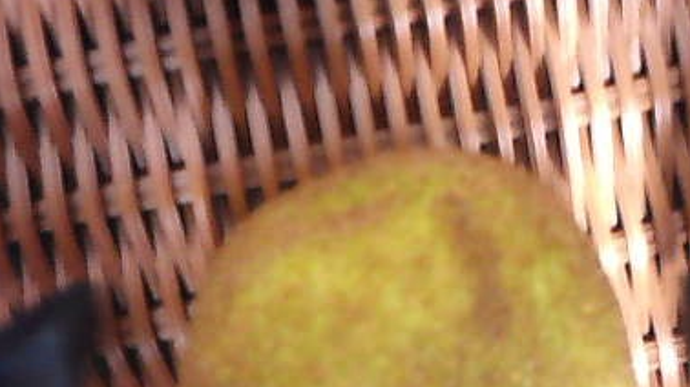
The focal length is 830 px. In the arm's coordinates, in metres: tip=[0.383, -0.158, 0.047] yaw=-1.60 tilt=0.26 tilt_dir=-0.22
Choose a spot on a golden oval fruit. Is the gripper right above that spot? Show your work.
Golden oval fruit: at (415, 364)
Going straight down, the gripper lands at: (396, 299)
Offset right in the picture ≈ 0.000 m
Offset up in the picture ≈ 0.005 m (measured in the arm's xy plane; from this camera angle, the point appears below the landing spot)
Picture right, in the arm's axes = (cos(yaw), sin(yaw)) = (cos(-1.60), sin(-1.60)) = (-0.029, -1.000)
Picture up, in the arm's axes = (-sin(yaw), cos(yaw)) = (1.000, -0.029)
Move = offset right × picture right + offset up × picture up = 0.000 × (-0.029, -1.000) + 0.005 × (1.000, -0.029) = (0.005, 0.000) m
Goal = tip + move = (0.383, -0.158) + (0.005, 0.000) = (0.388, -0.158) m
Distance to move = √(0.005² + 0.000²) = 0.005 m
Lined up (within 0.02 m)? 0.005 < 0.02, so yes
